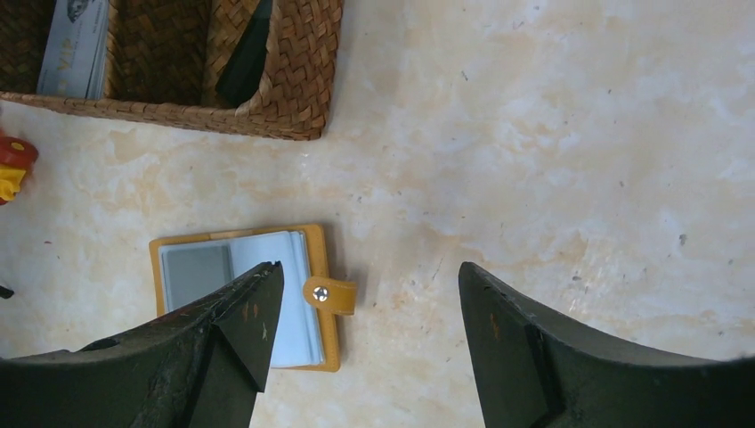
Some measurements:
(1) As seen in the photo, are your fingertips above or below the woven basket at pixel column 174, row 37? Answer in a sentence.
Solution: In the photo, the fingertips are below the woven basket at pixel column 174, row 37.
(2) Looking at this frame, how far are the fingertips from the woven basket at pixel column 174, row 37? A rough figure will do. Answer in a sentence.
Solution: The gap is 226 mm.
